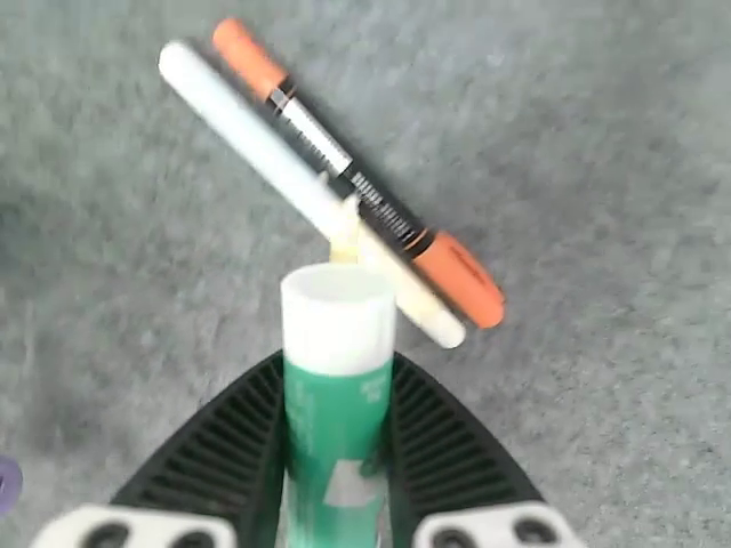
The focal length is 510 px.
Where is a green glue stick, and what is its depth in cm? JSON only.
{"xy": [338, 307], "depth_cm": 9.2}
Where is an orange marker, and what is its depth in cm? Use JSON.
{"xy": [432, 251], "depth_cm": 18.2}
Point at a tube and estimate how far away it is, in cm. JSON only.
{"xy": [189, 74], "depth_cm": 16.4}
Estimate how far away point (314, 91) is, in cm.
17.3
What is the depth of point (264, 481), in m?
0.087
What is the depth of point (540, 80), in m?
0.180
